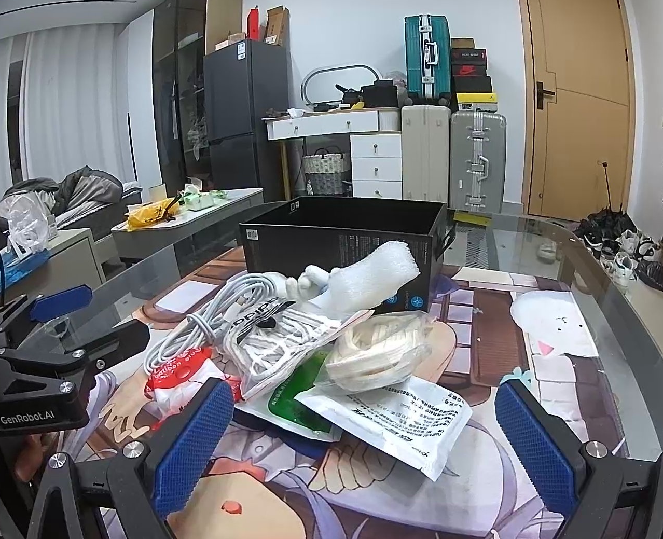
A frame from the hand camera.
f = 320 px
1. Camera-to-spot at (183, 363) range?
18.9cm.
2. Distance from camera to the spot at (301, 183): does it exceed 500cm? Reply YES or NO.
NO.
3. What's the distance from my viewpoint to the spot at (140, 387)?
19.8cm.
4. quick q: the spot at (430, 524) farther from cam than the spot at (333, 378)? Reply YES or NO.
NO.
5. Say the depth of the spot at (424, 531).
10.0cm.
